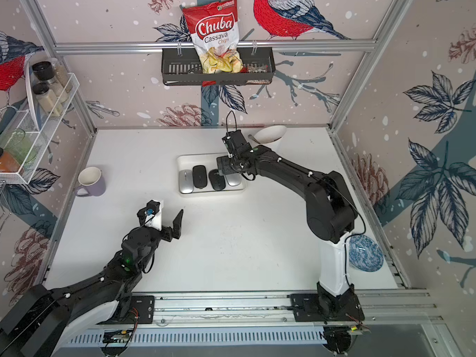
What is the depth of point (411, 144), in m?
0.822
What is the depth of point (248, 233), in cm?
89.8
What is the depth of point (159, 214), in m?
0.723
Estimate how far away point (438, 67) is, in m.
0.721
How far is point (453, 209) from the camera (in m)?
0.692
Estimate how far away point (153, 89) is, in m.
1.120
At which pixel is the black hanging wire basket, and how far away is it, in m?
(181, 66), 0.950 m
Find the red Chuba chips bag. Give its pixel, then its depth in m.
(219, 52), 0.867 m
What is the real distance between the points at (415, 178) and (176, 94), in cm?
93.0
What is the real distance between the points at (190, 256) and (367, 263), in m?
0.569
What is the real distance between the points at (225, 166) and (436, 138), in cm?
61.7
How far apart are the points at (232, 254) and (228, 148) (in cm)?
35.8
